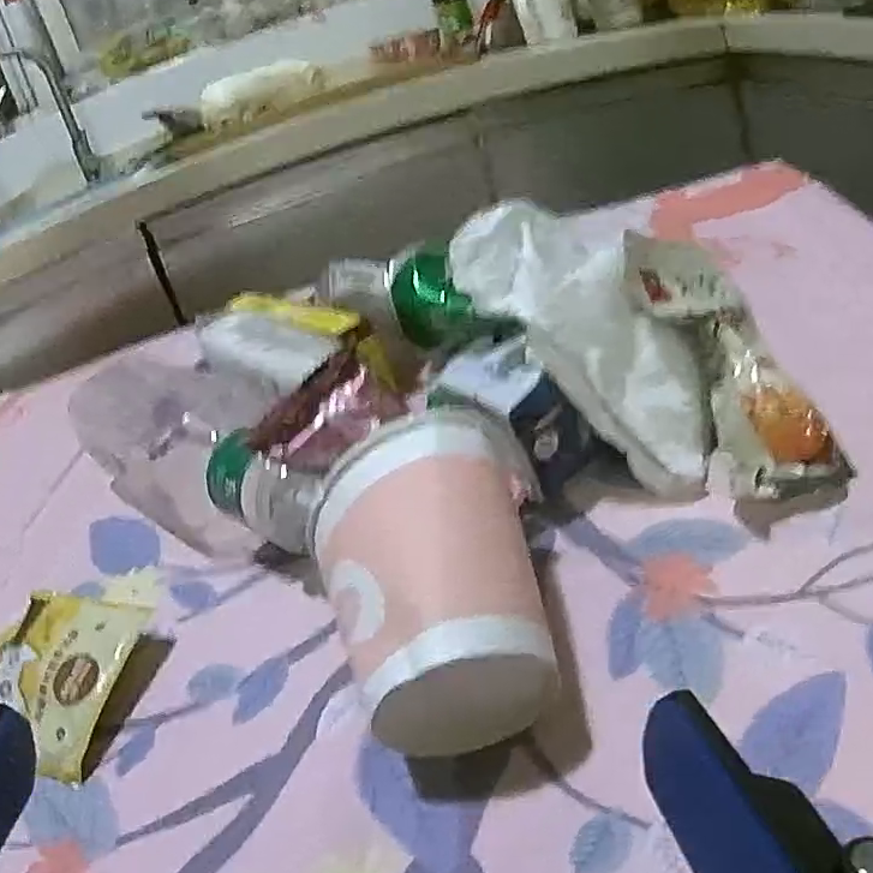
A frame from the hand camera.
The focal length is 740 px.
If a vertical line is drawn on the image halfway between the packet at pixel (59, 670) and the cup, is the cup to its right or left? right
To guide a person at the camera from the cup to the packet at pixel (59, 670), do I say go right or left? left
